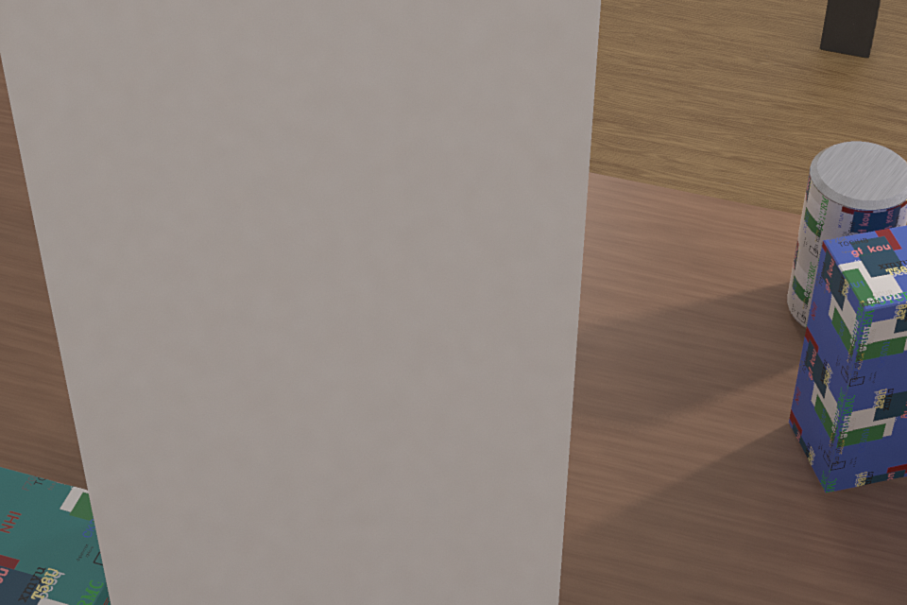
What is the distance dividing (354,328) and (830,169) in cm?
56.4

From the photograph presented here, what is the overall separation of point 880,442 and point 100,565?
1.529 feet

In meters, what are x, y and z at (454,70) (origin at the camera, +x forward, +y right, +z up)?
(0.628, 0.000, 0.077)

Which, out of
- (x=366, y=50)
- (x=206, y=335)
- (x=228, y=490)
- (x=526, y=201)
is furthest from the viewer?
(x=228, y=490)

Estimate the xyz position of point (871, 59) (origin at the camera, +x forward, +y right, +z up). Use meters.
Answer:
(3.002, 0.663, 0.386)

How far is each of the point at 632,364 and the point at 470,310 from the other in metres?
0.55

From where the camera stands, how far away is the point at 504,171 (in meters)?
0.66

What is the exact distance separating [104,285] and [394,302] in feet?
0.35

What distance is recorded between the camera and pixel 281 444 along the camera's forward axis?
2.489 ft

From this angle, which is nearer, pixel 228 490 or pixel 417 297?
pixel 417 297

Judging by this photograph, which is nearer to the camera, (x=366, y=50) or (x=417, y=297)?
(x=366, y=50)

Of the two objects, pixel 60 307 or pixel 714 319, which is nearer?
pixel 60 307

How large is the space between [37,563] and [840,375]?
1.544 feet

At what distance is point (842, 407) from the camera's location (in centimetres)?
111.2

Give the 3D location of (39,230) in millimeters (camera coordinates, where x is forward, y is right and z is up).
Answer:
(679, -149, 26)

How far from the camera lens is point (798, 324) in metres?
1.27

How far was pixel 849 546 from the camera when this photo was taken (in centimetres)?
113.3

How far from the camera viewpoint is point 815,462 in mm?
1170

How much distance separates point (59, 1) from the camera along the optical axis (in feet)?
2.00

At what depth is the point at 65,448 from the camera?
118.7 cm

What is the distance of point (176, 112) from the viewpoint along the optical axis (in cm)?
64.1

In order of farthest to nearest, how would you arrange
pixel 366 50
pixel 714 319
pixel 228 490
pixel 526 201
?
pixel 714 319
pixel 228 490
pixel 526 201
pixel 366 50

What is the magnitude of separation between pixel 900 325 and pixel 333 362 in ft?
1.50
